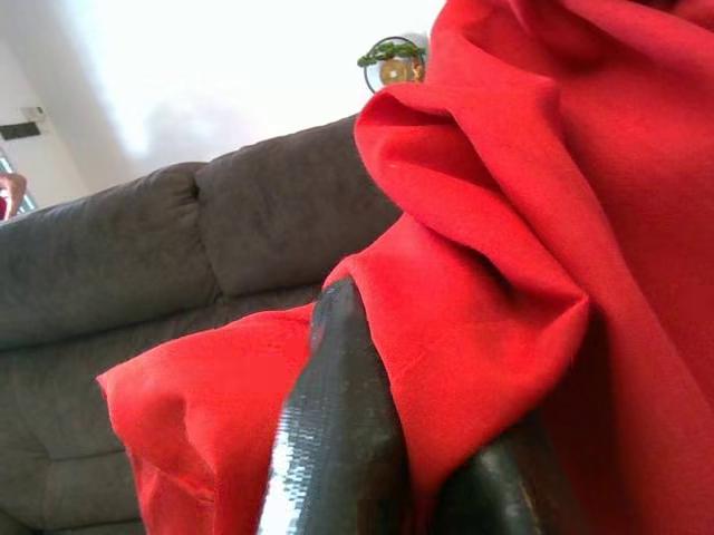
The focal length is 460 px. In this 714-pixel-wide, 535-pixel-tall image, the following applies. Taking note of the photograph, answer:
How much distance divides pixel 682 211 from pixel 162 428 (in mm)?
107

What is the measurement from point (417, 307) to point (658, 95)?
0.072 m

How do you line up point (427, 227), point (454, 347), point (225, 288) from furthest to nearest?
point (225, 288)
point (427, 227)
point (454, 347)

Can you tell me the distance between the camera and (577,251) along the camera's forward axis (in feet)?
0.220

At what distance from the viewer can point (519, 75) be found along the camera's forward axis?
0.091 metres

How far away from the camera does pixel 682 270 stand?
0.085 m

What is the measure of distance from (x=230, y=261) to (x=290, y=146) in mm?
184

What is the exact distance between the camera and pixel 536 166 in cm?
7.2

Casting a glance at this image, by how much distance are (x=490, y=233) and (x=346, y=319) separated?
2.6 centimetres

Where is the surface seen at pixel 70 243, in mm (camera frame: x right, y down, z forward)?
(-437, -31, 685)

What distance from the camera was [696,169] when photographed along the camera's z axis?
87 millimetres

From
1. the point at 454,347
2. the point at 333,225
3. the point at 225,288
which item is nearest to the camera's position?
the point at 454,347

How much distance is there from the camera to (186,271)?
26.48 inches

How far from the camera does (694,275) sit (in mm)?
85

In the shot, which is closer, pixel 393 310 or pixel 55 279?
pixel 393 310

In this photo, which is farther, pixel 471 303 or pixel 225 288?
pixel 225 288

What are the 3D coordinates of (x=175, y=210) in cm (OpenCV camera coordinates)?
(-26.8, -7.9, 66.2)

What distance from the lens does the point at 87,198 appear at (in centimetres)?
70.8

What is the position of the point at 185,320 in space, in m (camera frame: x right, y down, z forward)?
(-0.271, 0.088, 0.708)

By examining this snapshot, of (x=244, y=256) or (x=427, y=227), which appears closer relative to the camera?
(x=427, y=227)

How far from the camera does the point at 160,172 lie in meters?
0.698

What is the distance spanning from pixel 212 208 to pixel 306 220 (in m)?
0.150

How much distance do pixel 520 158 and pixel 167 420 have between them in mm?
77
